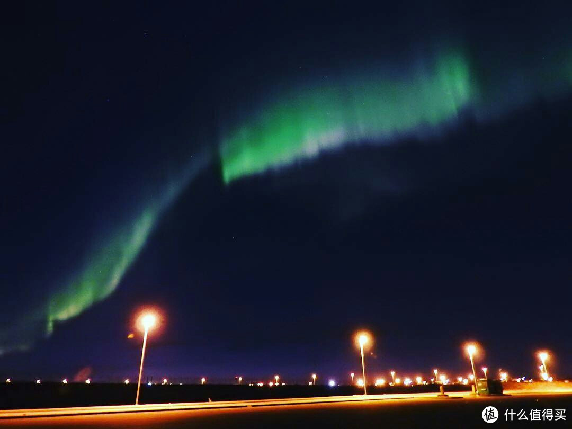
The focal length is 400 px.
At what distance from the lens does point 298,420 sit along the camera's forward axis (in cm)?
1727

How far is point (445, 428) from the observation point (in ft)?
46.3

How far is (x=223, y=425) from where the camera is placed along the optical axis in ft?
51.9

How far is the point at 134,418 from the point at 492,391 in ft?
114

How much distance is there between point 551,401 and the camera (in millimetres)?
27562

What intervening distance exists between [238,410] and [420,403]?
13.5 metres

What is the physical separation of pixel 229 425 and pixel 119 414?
31.7 feet

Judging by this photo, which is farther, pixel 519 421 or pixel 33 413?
pixel 33 413

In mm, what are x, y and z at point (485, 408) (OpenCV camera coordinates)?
(10768, 10453, 21625)

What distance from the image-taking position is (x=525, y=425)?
14.4 m

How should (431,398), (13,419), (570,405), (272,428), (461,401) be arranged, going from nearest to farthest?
1. (272,428)
2. (13,419)
3. (570,405)
4. (461,401)
5. (431,398)

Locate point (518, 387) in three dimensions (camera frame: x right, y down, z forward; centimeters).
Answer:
(3059, 2278, 5275)

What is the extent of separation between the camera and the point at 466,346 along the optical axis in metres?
46.9

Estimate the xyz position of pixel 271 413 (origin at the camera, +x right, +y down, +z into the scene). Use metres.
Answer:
(-0.75, 10.68, 21.52)

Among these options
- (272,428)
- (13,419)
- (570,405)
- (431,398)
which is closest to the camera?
(272,428)

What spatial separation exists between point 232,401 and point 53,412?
1342cm

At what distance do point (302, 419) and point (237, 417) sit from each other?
138 inches

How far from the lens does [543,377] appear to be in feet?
235

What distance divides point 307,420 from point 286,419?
106 centimetres

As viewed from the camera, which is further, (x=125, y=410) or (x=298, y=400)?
(x=298, y=400)

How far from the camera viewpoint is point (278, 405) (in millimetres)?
28750

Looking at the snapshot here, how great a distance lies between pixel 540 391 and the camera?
50312 mm
